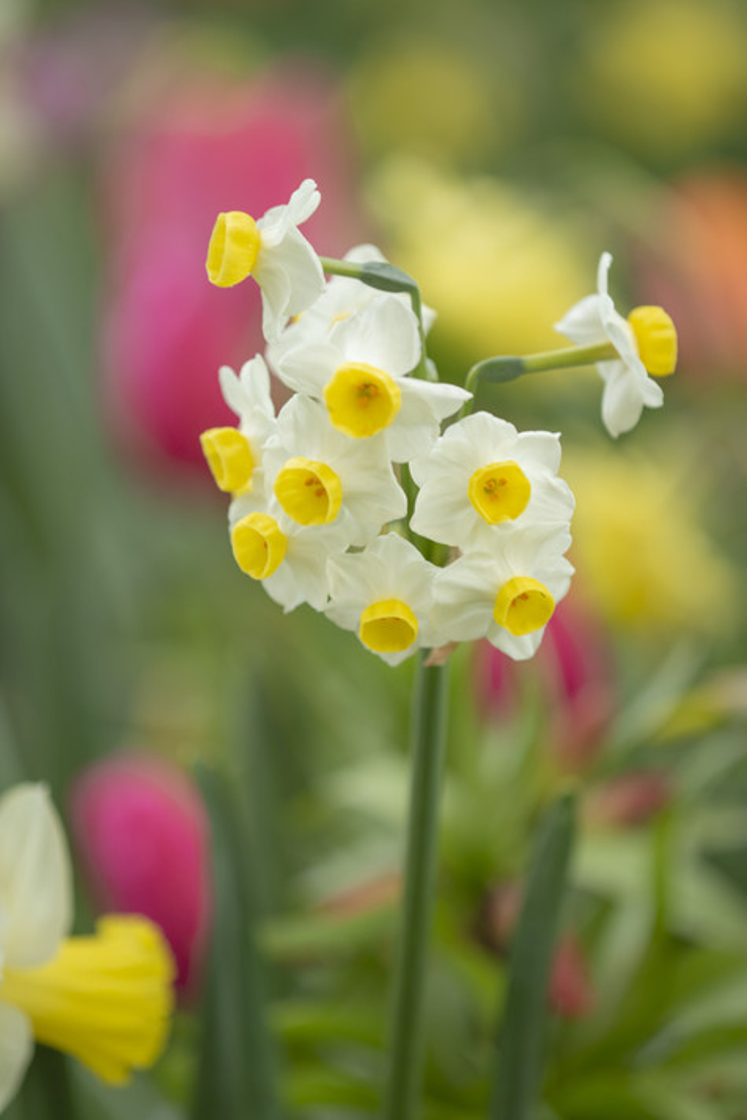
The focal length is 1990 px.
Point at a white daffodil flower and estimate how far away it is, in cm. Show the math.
Pixel: (375, 379)
Opposite edges: (318, 342), (437, 428)
Span in pixels = sqrt((437 - 318)^2 + (428 - 342)^2) = 147 px
True span: about 2.8 cm
Depth = focal length * true span / span in pixels = 1990 * 2.8 / 147 = 37.9 cm
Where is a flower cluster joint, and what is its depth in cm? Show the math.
Pixel: (378, 463)
Opposite edges: (222, 217), (515, 656)
Span in pixels = sqrt((515 - 222)^2 + (656 - 217)^2) = 528 px
True span: about 10.2 cm
Depth = focal length * true span / span in pixels = 1990 * 10.2 / 528 = 38.4 cm
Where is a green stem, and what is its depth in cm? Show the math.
Pixel: (535, 365)
Opposite edges: (466, 381), (614, 348)
Span in pixels = sqrt((614 - 466)^2 + (381 - 348)^2) = 152 px
True span: about 3.1 cm
Depth = focal length * true span / span in pixels = 1990 * 3.1 / 152 = 40.6 cm
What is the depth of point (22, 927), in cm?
46.6
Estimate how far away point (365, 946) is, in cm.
61.6
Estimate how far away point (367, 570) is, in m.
0.386
